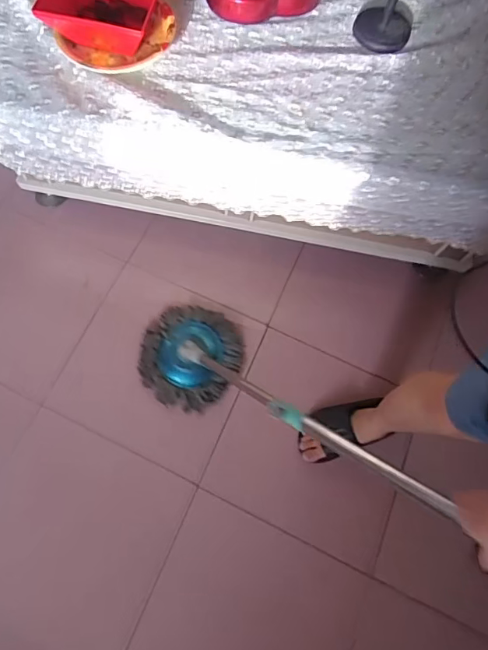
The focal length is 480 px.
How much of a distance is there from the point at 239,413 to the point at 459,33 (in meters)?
0.994

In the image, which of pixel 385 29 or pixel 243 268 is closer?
pixel 385 29

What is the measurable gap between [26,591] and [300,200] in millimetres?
1003

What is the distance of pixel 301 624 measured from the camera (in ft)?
4.050

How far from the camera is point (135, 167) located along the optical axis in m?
0.940

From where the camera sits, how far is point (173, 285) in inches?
51.29

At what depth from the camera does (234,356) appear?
120.8 centimetres

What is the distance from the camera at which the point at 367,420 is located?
1154 millimetres

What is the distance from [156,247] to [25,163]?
0.396 meters

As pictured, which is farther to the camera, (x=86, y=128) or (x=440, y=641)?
(x=440, y=641)

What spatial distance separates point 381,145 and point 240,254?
0.558 m

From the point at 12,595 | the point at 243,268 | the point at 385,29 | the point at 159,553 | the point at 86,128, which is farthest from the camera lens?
the point at 243,268

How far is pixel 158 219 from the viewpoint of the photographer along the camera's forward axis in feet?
4.116

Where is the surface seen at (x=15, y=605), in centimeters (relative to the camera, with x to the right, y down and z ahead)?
(-48.1, 57.5, 107.6)

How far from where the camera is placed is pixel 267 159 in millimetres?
856

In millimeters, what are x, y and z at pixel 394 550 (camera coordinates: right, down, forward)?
(340, 504, 1210)

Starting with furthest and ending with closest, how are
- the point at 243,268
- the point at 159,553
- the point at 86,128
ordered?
the point at 243,268 → the point at 159,553 → the point at 86,128

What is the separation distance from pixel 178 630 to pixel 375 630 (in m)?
0.452

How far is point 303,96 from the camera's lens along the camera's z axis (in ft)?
2.873

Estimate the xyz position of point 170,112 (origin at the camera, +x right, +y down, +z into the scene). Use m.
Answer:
(-0.132, -0.387, 0.828)

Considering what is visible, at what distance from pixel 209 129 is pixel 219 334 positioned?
1.783ft

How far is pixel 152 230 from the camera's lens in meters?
1.261

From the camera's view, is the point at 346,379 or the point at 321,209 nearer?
the point at 321,209
